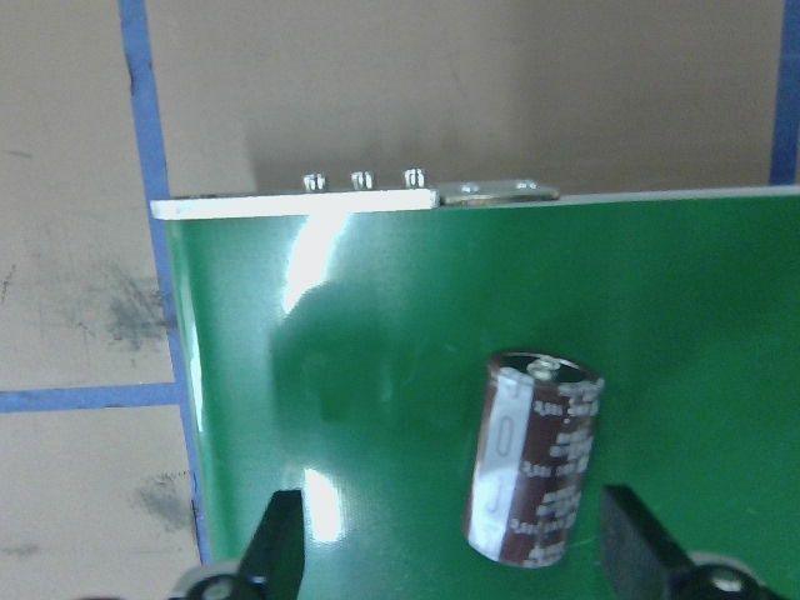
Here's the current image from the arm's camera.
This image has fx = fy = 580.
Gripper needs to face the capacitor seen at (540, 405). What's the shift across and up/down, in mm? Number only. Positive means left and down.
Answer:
(-26, -28)
